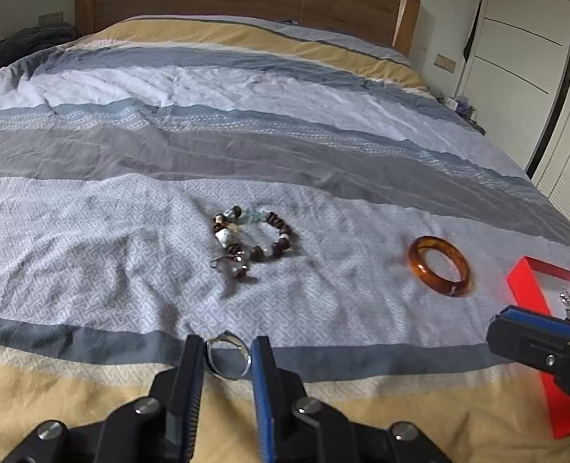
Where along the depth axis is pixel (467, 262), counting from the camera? 32.1 centimetres.
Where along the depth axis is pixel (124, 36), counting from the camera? 98.3 centimetres.
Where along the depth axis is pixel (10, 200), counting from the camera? 23.2 centimetres.
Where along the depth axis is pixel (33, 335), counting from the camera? 14.9 centimetres.
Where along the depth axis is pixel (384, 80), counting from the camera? 117.3 centimetres.
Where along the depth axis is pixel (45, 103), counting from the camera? 44.2 centimetres.
